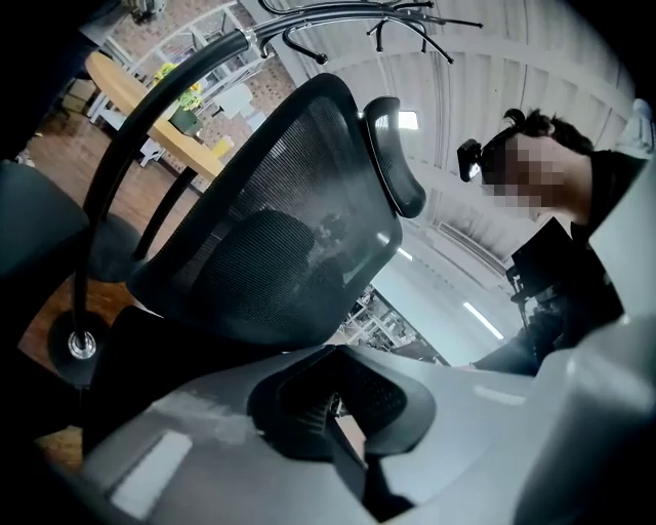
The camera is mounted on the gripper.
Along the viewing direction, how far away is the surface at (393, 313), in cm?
356.2 cm
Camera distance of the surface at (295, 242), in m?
0.266 m
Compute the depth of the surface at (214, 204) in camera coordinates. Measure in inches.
6.2 in
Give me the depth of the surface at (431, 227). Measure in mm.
2334 mm
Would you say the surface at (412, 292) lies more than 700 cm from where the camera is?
Nope
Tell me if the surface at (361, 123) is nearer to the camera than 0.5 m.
Yep
